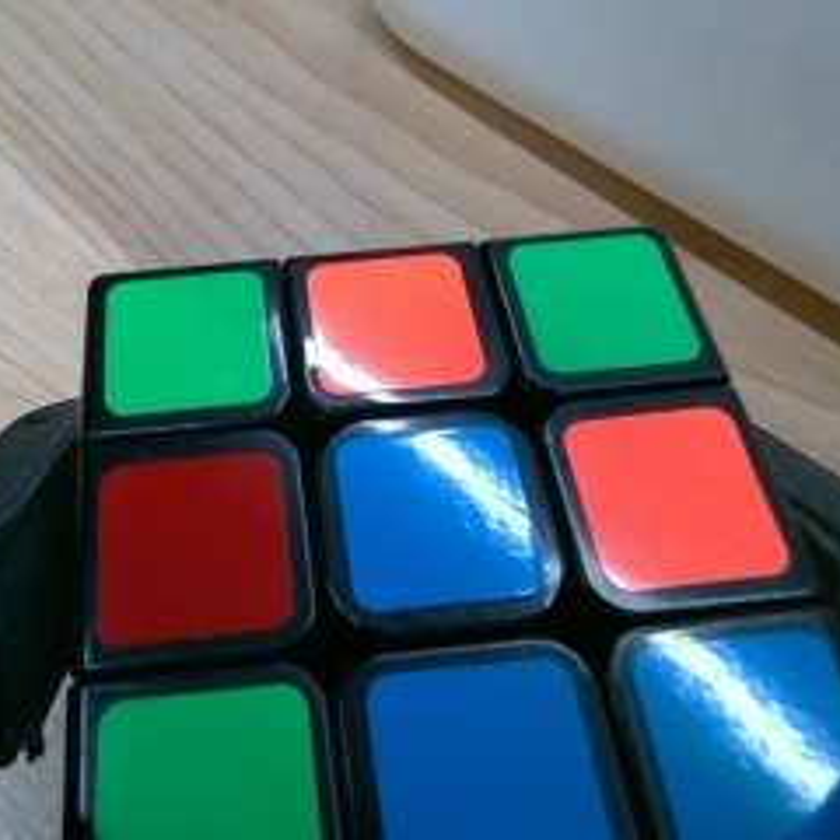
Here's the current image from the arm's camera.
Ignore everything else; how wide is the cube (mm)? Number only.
17
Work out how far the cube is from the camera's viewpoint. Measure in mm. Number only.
56
